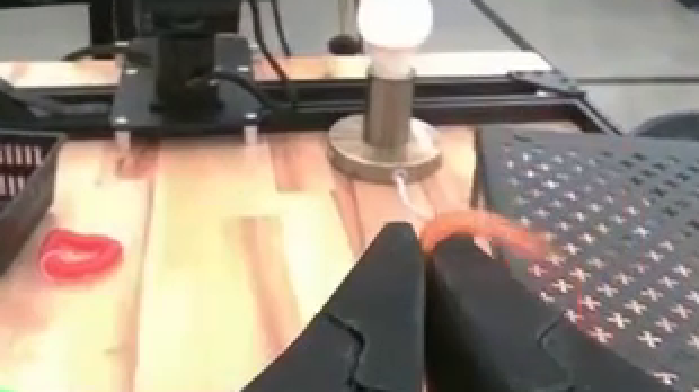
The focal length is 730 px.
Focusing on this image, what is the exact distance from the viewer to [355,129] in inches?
24.52

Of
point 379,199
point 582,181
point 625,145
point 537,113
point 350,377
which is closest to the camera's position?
point 350,377

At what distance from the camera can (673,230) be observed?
295mm

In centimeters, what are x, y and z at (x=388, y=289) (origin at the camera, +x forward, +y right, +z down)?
(8.2, 0.4, 1.0)

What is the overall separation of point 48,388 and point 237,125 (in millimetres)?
291

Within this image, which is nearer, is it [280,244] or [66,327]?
[66,327]

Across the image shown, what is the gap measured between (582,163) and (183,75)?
15.32 inches

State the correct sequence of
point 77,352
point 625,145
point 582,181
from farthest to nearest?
point 77,352
point 625,145
point 582,181

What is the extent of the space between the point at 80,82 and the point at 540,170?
1.701 ft

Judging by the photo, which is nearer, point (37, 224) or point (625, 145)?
point (625, 145)

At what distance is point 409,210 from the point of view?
1.813 feet

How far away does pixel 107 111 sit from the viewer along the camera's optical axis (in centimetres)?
62.6

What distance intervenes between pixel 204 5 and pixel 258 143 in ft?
0.410

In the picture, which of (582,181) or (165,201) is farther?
(165,201)

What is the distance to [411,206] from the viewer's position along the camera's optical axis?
0.554 metres

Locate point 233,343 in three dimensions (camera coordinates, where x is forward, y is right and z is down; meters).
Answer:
(0.426, -0.066, 0.083)

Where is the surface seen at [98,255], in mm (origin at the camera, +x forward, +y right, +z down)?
(481, -163, 38)

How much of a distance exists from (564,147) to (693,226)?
0.075 m

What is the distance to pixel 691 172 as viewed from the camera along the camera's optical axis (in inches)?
13.28

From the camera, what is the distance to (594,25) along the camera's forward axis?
138.70 inches

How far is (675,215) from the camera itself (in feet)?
1.011

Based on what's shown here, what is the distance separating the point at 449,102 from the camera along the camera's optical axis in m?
0.688

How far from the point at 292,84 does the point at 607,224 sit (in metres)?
0.440
